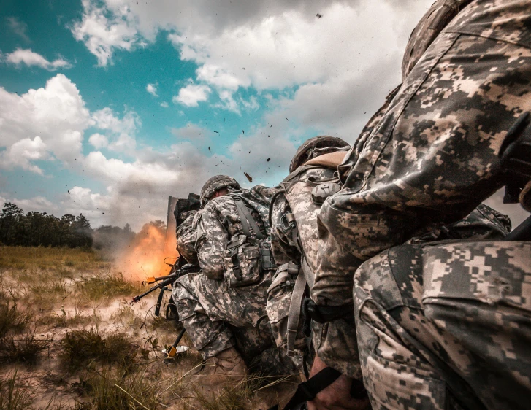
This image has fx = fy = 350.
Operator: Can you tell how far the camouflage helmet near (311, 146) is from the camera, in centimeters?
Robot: 167.5 cm
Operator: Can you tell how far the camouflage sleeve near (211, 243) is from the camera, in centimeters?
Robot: 203.5 cm
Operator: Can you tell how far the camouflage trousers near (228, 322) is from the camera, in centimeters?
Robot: 197.9 cm
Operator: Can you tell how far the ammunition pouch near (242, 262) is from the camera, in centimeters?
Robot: 186.8 cm
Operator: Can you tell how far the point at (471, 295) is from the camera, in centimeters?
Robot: 70.6 cm
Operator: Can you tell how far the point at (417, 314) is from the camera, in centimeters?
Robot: 76.6 cm
